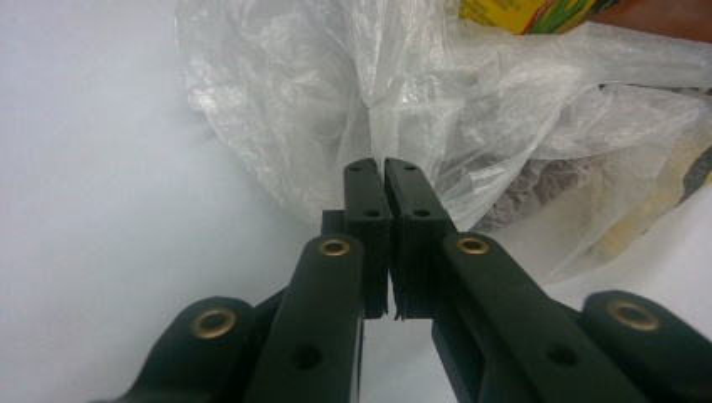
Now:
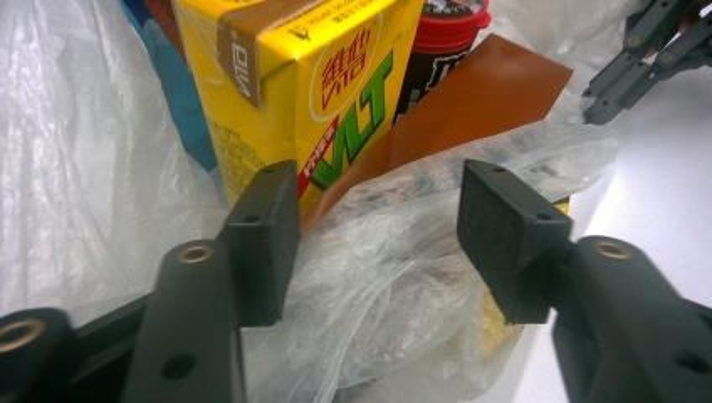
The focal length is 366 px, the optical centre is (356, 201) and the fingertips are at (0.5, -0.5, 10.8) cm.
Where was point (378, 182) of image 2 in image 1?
[605, 44]
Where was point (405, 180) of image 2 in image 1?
[617, 49]
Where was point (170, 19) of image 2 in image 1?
out of view
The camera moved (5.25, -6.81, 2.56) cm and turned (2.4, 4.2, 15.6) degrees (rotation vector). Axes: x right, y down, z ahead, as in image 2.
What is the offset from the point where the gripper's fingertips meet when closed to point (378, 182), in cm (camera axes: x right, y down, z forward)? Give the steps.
Same point in image 1: (605, 44)
Lens distortion: small
Corrected for the turn = (605, 44) rotated by (-2.4, -4.2, -15.6) degrees = (518, 14)
Disparity in y = 14 − 182 = -168 px
Pixels from centre = 14 − 201 = -187 px
Depth = (focal length × move down − pixels from centre × move ahead) ÷ disparity = (366 × (-6.81) − (-187) × 2.56) ÷ (-168) = (-2492.46 − (-478.72)) ÷ (-168) = -2013.74 ÷ (-168) = 12.0 cm
Right of the camera = (x − centre x) × depth ÷ focal length = (378 − 356) × 12.0 ÷ 366 = 0.7 cm
Down from the camera = (y − centre y) × depth ÷ focal length = (182 − 201) × 12.0 ÷ 366 = -0.6 cm
Offset = (right, down, depth) − fingertips = (0.7, -0.6, 12.0) − (0.5, -0.5, 10.8) = (0.2, -0.1, 1.2) cm
Would closing now pinch that exact spot? maybe
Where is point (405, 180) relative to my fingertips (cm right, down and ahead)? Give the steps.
Same point in image 1: (617, 49)
Lens distortion: small
Corrected for the turn = (617, 49) rotated by (-2.4, -4.2, -15.6) degrees = (530, 16)
Disparity in y = 16 − 180 = -164 px
Pixels from centre = 16 − 201 = -185 px
Depth = (focal length × move down − pixels from centre × move ahead) ÷ disparity = (366 × (-6.81) − (-185) × 2.56) ÷ (-164) = (-2492.46 − (-473.6)) ÷ (-164) = -2018.86 ÷ (-164) = 12.3 cm
Right of the camera = (x − centre x) × depth ÷ focal length = (405 − 356) × 12.3 ÷ 366 = 1.6 cm
Down from the camera = (y − centre y) × depth ÷ focal length = (180 − 201) × 12.3 ÷ 366 = -0.7 cm
Offset = (right, down, depth) − fingertips = (1.6, -0.7, 12.3) − (0.5, -0.5, 10.8) = (1.1, -0.2, 1.5) cm
Would closing now pinch that exact spot? no
